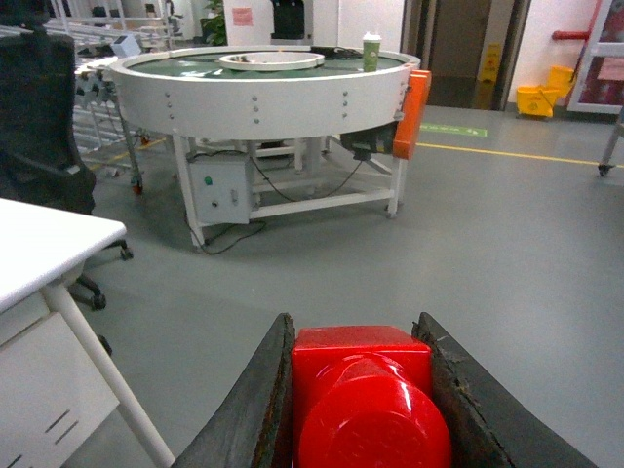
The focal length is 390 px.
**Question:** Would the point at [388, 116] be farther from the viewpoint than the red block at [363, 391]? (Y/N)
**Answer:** Y

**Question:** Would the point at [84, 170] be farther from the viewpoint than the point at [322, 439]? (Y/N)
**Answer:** Y

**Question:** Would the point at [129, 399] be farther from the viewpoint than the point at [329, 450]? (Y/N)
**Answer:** Y

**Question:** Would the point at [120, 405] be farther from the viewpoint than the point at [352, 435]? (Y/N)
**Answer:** Y

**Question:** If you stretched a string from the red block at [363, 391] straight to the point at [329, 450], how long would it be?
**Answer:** 1.1 cm

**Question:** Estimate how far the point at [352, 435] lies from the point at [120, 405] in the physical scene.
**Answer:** 98.9 cm

